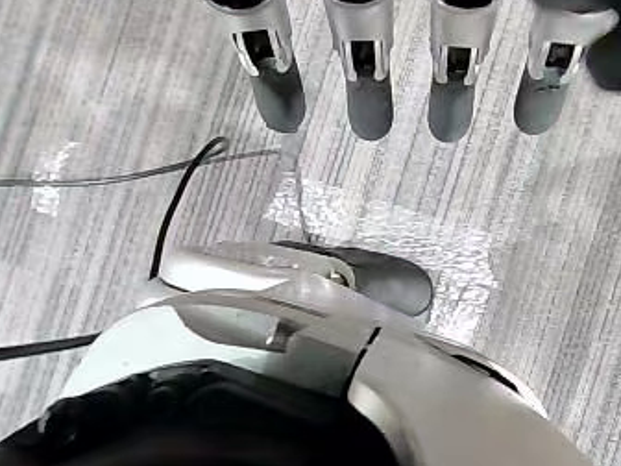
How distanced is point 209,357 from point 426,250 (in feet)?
1.51

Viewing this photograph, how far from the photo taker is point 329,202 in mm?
609

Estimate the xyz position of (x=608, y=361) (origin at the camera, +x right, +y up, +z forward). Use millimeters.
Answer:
(322, -140, 561)

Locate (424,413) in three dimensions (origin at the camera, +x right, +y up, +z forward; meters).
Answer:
(0.024, -0.038, 0.116)

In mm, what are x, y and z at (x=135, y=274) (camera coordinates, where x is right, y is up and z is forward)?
(-184, -46, 642)

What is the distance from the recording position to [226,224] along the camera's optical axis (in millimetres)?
626

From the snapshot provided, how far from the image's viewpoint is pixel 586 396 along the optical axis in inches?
22.25

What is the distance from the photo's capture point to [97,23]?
0.64 metres

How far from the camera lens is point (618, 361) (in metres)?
0.56

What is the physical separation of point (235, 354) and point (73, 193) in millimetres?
551

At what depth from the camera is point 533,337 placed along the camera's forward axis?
572 mm

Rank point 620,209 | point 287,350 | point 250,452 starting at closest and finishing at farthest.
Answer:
point 250,452, point 287,350, point 620,209

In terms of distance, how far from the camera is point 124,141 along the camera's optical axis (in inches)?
25.09

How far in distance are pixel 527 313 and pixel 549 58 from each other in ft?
1.51

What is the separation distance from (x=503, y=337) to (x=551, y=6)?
0.53 m

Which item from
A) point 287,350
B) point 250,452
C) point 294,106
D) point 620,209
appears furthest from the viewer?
point 620,209

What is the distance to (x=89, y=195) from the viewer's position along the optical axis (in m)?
0.65

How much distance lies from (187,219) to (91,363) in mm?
464

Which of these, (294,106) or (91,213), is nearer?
(294,106)

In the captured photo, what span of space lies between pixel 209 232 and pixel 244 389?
1.633 feet

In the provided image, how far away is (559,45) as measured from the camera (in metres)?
0.16

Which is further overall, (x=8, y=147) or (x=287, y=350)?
(x=8, y=147)

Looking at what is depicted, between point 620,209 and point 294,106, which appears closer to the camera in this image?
point 294,106
